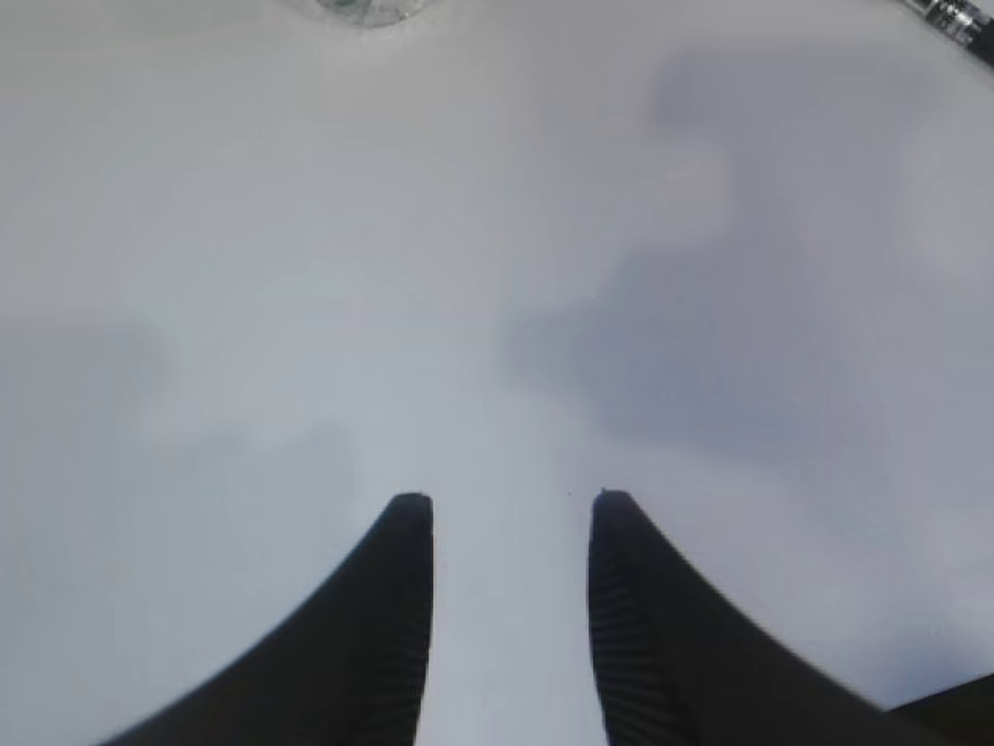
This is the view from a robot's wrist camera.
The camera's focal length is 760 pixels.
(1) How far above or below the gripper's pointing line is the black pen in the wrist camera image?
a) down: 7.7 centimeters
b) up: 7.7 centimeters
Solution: b
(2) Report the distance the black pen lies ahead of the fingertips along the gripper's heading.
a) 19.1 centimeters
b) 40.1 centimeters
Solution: a
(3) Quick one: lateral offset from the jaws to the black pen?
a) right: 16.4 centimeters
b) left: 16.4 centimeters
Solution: a
